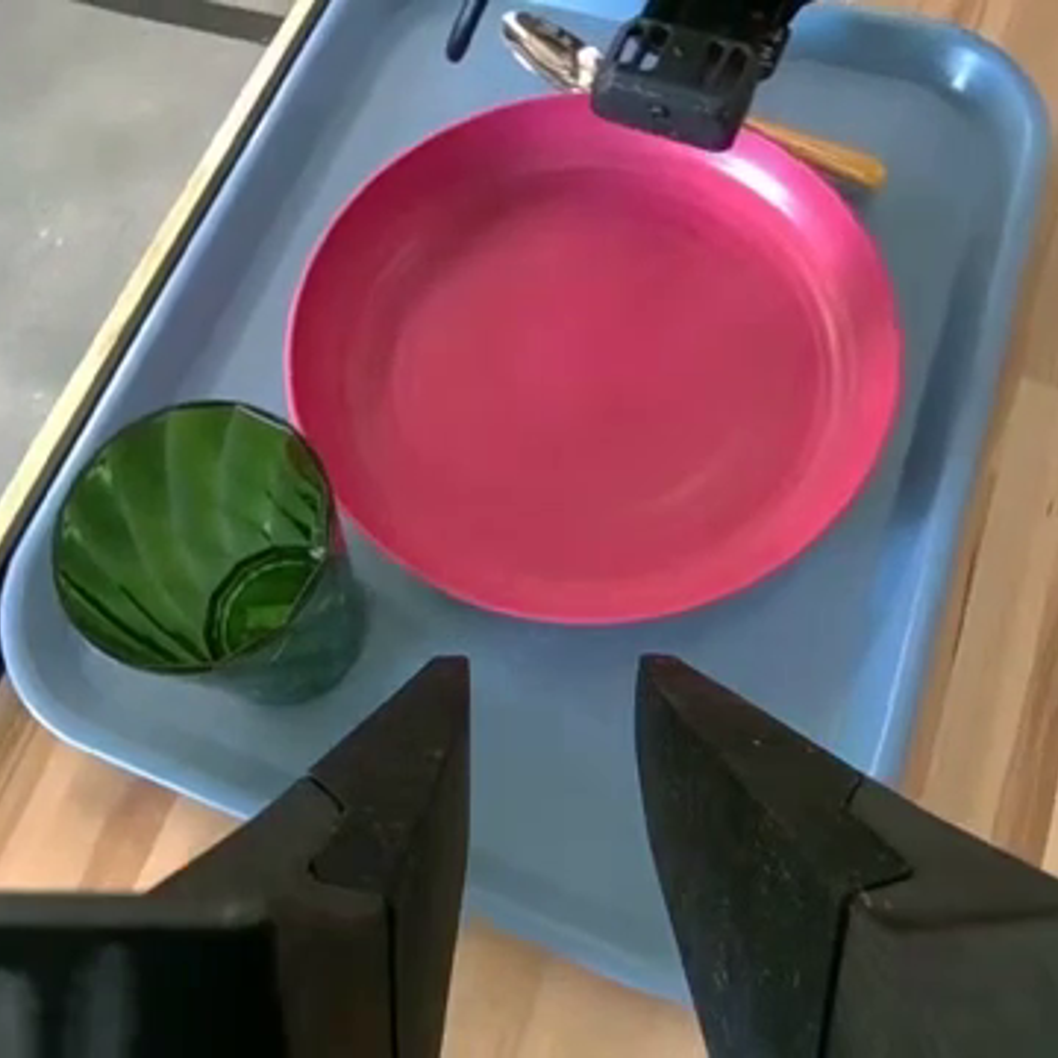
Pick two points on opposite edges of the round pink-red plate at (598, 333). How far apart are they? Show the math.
Physical size ≈ 24.8 cm
Opposite edges: (294, 304), (887, 427)
Size in the image = sqrt((887 - 294)^2 + (427 - 304)^2) = 606 px
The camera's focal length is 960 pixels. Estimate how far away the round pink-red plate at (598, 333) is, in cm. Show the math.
Distance = focal length * physical size / size in the image = 960 * 24.8 / 606 = 39.3 cm
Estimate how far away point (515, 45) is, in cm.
47.7
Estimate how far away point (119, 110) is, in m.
1.642
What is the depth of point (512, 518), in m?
0.393
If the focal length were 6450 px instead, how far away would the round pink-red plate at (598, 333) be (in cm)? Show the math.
Distance = focal length * physical size / size in the image = 6450 * 24.8 / 606 = 264.0 cm
